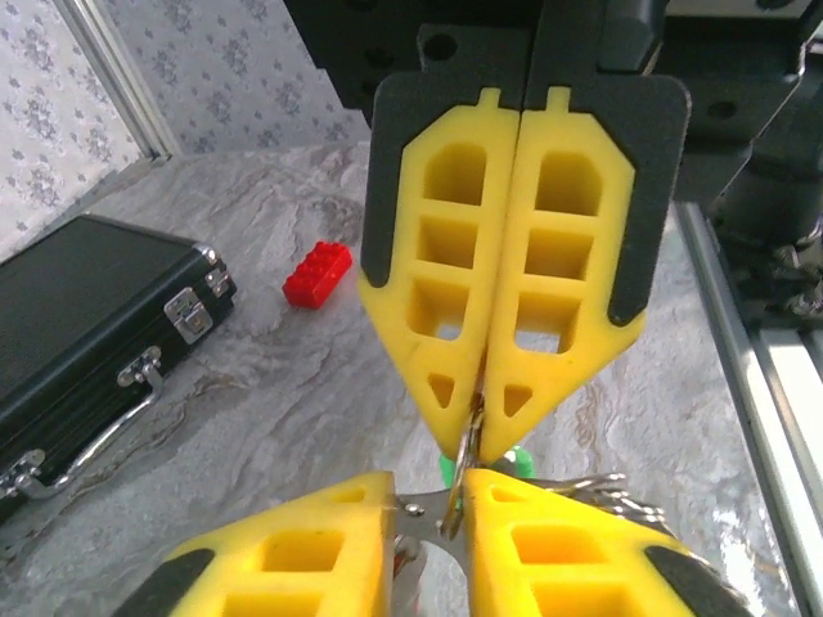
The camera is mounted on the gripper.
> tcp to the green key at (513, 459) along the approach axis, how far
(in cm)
The forward offset of the green key at (513, 459) from the gripper's fingertips along the tool axis is 0.9 cm.
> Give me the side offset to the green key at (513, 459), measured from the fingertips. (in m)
To line the gripper up with the green key at (513, 459), it needs to move 0.018 m right.
